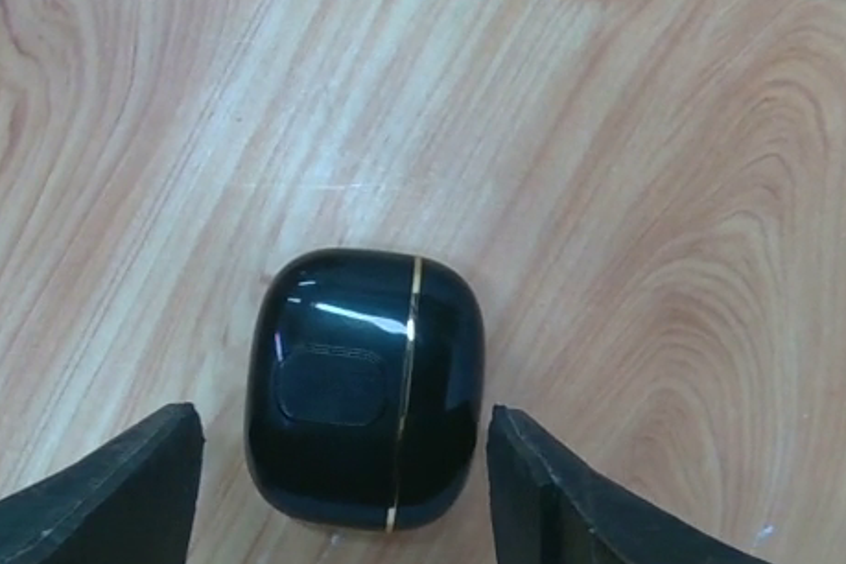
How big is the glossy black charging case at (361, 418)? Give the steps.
Real size: about 5.2 cm
Edge pixels: (349, 527), (380, 254)
Size in the image = sqrt((380 - 349)^2 + (527 - 254)^2) = 275 px
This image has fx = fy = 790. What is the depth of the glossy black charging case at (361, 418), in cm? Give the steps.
Distance = focal length * real size / size in the image = 790 * 5.2 / 275 = 14.9 cm
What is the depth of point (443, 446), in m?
0.146
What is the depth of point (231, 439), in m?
0.167
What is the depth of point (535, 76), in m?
0.170
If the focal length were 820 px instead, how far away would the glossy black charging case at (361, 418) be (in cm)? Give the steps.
Distance = focal length * real size / size in the image = 820 * 5.2 / 275 = 15.5 cm
